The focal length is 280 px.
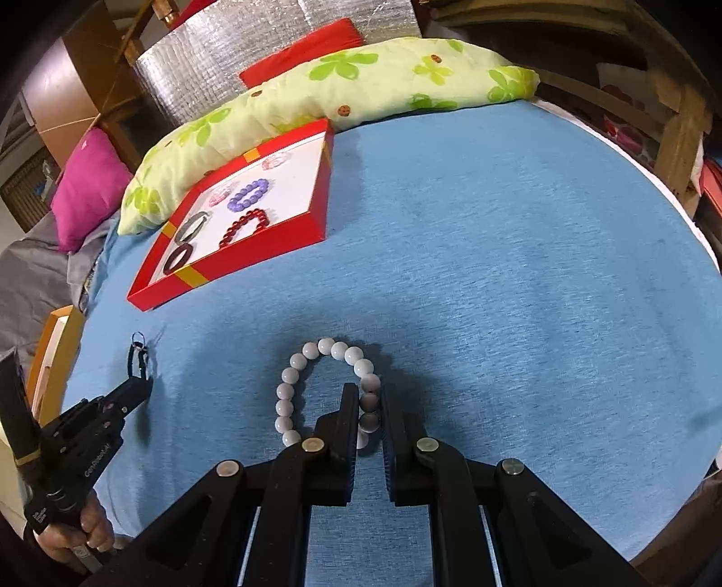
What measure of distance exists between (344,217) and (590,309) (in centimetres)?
19.5

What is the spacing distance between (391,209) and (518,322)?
0.443ft

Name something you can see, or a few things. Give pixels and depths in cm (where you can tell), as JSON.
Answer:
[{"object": "red tray", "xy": [232, 266], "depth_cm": 22.4}, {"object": "white bead bracelet", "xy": [316, 389]}]

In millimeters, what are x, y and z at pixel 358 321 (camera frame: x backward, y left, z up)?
(-162, 4, -2)

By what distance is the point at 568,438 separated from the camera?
0.096 meters

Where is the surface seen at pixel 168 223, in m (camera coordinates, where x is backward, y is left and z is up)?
(-0.326, 0.300, 0.145)

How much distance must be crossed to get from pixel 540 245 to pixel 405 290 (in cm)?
9.8

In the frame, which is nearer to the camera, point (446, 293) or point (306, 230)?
point (446, 293)

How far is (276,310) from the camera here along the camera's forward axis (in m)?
0.187

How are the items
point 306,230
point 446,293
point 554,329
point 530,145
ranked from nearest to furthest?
point 554,329, point 446,293, point 306,230, point 530,145

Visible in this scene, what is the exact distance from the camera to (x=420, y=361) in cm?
13.8

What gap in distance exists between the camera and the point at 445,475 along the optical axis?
0.205 ft

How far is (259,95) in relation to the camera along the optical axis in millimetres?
291

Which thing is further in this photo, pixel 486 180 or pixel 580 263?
pixel 486 180

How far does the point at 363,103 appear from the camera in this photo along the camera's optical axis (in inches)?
11.88

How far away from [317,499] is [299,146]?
1.401ft

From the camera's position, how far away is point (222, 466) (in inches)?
2.50

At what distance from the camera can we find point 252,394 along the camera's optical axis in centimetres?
15.8
